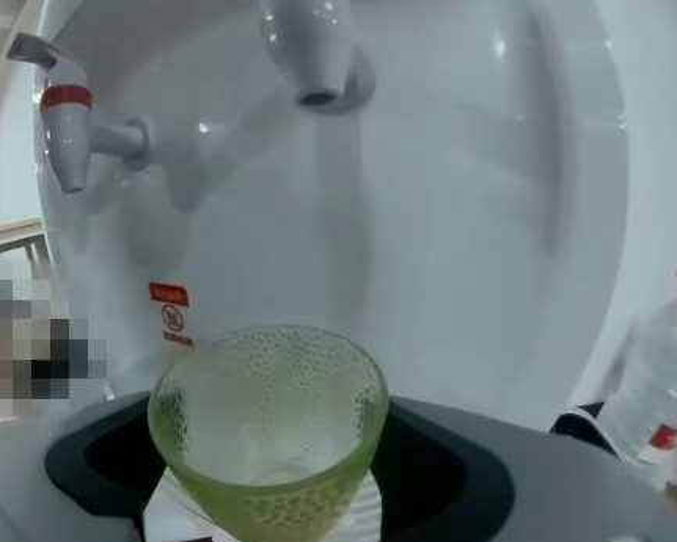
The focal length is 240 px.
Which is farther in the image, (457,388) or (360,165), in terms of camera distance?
(457,388)

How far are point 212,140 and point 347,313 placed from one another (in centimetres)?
11.1

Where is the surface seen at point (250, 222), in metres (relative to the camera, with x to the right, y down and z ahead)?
(-0.042, -0.025, 0.110)

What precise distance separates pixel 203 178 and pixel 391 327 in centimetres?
12.2

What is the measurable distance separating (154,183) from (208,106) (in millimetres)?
55

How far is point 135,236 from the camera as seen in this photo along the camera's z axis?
0.384 feet

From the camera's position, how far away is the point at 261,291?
118 millimetres

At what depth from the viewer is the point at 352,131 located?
9.7 centimetres

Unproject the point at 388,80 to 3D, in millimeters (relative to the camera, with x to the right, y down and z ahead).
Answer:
(25, -81, 90)

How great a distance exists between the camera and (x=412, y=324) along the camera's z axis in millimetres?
116

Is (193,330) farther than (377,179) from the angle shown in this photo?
Yes

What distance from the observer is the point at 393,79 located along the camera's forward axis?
9.0 cm

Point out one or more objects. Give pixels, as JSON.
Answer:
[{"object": "red tap", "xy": [69, 131]}, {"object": "blue tap", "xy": [297, 13]}, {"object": "green dimpled glass cup", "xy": [267, 429]}]

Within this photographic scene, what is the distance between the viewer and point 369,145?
98 mm

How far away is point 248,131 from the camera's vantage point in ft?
0.323

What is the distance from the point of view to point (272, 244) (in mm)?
112

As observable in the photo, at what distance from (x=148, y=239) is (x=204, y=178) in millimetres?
58
